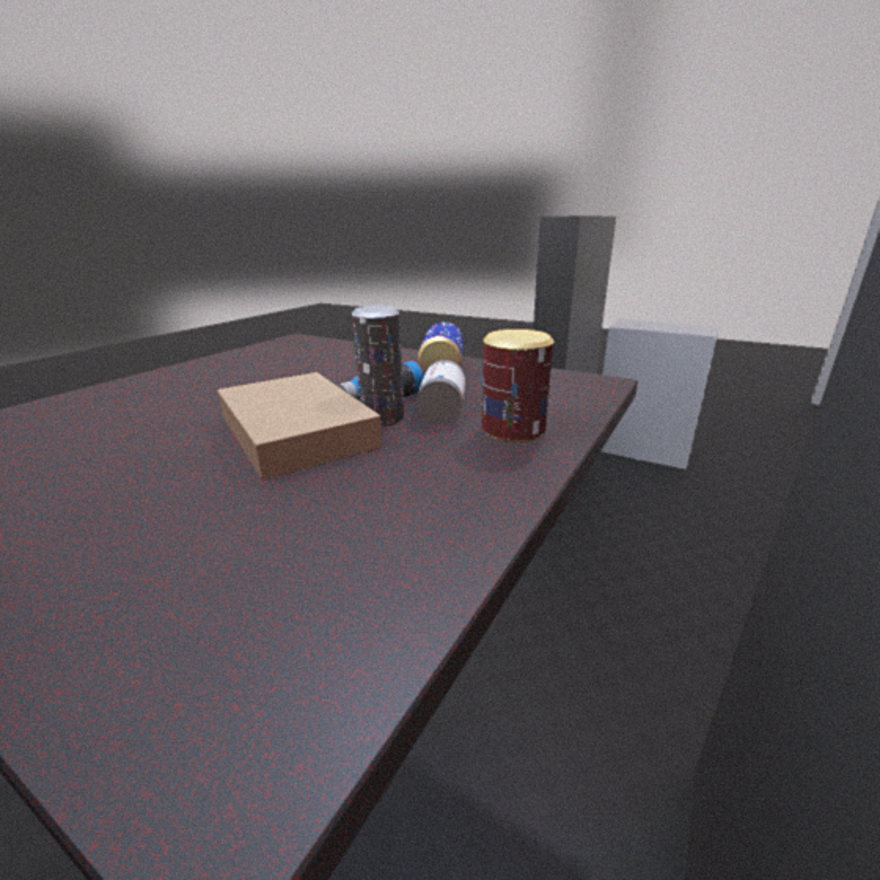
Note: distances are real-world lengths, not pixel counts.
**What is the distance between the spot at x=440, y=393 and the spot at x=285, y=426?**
18.1 cm.

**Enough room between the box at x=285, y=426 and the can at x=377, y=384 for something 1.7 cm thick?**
No.

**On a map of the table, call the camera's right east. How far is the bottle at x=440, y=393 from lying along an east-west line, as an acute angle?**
85 degrees.

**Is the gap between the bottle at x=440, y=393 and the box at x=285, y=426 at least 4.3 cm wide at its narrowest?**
Yes.

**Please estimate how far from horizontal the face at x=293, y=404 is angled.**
0 degrees.

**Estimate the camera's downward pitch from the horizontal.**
25 degrees.

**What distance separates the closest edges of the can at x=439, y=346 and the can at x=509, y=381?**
16.5 cm.

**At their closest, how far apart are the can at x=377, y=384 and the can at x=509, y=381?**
9.7 cm.

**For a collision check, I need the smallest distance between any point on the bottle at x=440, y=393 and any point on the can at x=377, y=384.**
1.8 cm.

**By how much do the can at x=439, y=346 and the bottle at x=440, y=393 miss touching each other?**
4.3 cm.

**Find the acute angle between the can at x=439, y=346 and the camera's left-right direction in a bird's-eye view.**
86 degrees.

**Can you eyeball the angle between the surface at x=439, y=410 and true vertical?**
0 degrees.

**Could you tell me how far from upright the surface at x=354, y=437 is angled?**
0 degrees.

